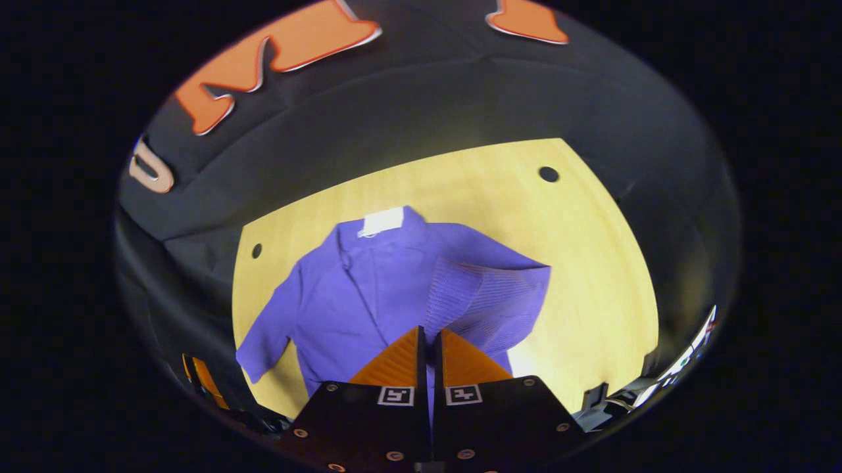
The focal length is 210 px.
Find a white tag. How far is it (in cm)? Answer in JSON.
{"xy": [384, 221], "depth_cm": 43.6}
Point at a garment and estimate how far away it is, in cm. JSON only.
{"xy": [352, 281], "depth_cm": 38.2}
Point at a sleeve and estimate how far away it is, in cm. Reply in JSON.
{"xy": [261, 349], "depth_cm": 33.6}
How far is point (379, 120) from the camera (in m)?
0.33
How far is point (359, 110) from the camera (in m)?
0.29
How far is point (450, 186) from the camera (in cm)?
46.0
